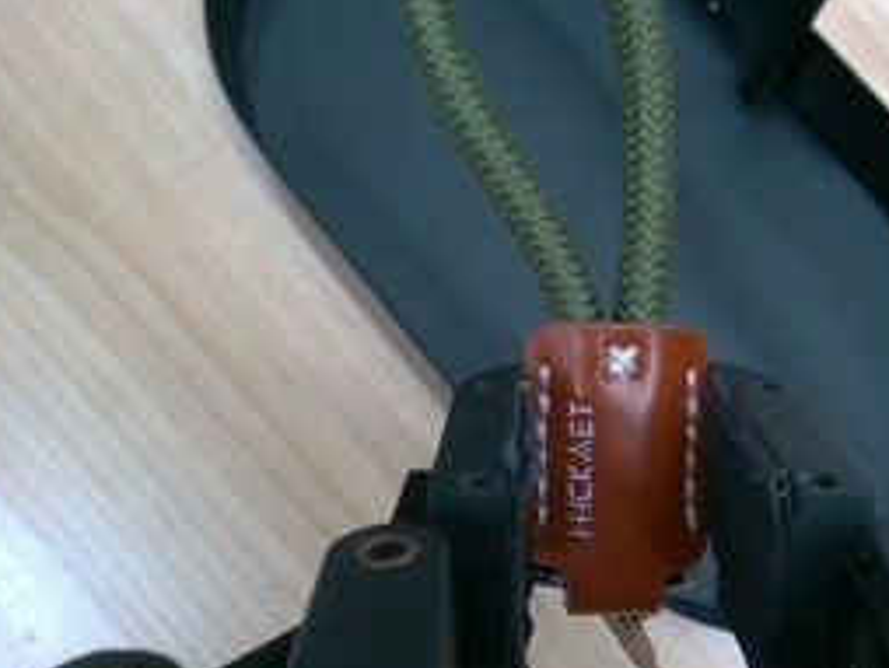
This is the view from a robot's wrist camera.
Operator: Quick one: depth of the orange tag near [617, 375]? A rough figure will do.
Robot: 8 cm
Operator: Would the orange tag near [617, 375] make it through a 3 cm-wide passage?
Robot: Yes
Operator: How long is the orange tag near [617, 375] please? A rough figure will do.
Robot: 3 cm
